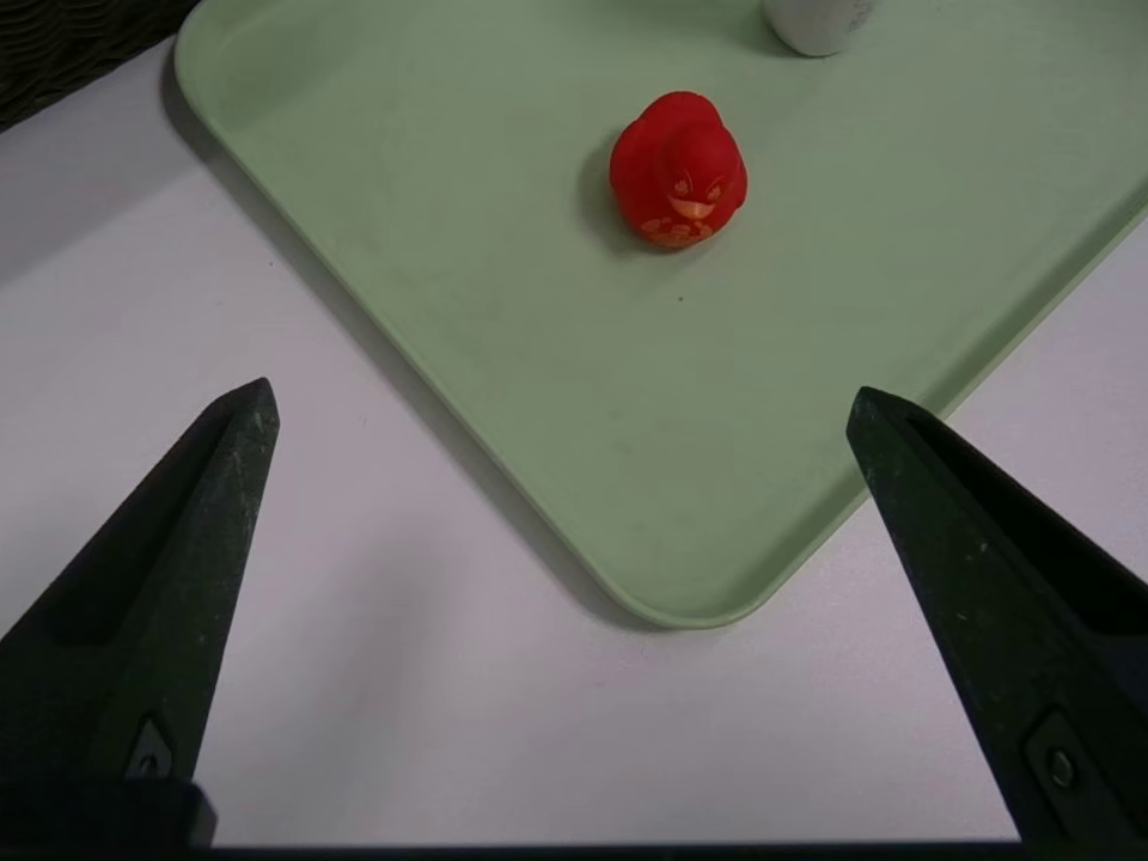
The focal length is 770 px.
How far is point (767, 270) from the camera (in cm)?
26.9
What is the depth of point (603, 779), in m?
0.220
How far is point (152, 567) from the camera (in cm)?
8.4
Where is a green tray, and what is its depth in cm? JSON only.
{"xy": [964, 151], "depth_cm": 29.3}
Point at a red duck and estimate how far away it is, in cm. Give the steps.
Pixel: (677, 159)
Endpoints: (640, 115), (713, 234)
Span in the image = sqrt((713 - 640)^2 + (234 - 115)^2) = 140 px
True span ≈ 4.6 cm
Distance = focal length * true span / span in the image = 770 * 4.6 / 140 = 25.3 cm
